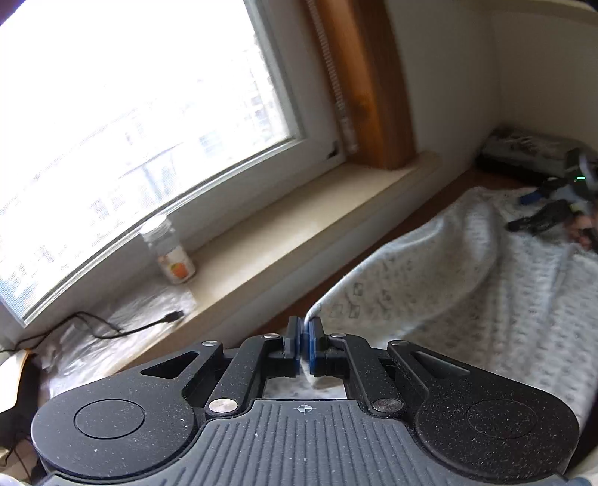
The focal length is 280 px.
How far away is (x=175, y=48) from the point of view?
0.938 ft

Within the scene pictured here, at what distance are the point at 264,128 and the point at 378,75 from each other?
200 mm

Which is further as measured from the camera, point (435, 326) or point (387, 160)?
point (387, 160)

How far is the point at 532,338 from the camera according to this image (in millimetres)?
234

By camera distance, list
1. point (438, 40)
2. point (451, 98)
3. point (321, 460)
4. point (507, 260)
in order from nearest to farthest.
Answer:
1. point (321, 460)
2. point (507, 260)
3. point (438, 40)
4. point (451, 98)

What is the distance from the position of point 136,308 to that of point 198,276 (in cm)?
9.3

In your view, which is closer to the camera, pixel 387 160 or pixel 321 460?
pixel 321 460

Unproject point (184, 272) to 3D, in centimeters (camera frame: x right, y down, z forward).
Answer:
(-15.2, 2.3, 33.6)

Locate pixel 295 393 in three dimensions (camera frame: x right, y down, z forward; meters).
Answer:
(-0.010, 0.154, 0.286)

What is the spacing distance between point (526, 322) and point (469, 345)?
8.4 cm

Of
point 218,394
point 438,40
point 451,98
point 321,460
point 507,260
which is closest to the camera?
point 321,460

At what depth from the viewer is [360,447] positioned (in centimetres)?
4.9

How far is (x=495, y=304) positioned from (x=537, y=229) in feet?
0.593

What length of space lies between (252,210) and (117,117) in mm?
252

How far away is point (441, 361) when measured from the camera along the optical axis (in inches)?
3.19

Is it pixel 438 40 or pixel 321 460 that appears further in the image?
pixel 438 40

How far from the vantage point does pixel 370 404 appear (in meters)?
0.063

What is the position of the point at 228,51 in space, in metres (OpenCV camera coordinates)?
(-0.114, -0.306, 0.334)

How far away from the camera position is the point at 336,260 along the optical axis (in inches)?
17.24

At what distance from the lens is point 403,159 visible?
1.384 feet

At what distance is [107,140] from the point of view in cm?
28.6

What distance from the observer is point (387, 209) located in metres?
0.458

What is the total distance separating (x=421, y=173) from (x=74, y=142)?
52.0 cm
